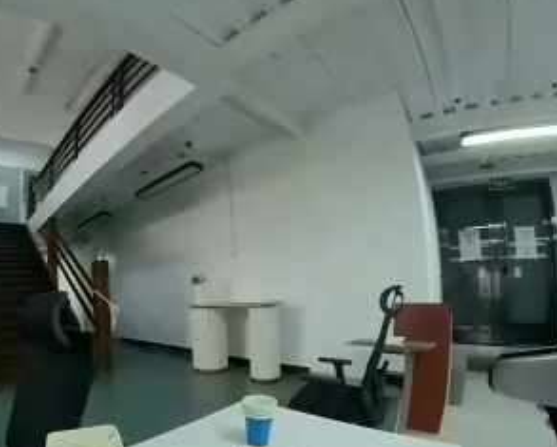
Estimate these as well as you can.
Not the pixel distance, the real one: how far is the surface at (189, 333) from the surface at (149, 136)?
The distance is about 8.0 ft.
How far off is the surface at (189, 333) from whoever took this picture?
11.3 ft from the camera.
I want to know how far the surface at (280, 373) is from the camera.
8.8 ft.
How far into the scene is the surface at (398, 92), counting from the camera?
Roughly 9.3 ft from the viewpoint.
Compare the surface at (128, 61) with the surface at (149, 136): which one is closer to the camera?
The surface at (149, 136), by the look of it.
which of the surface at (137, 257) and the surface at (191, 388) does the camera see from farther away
Farther: the surface at (137, 257)
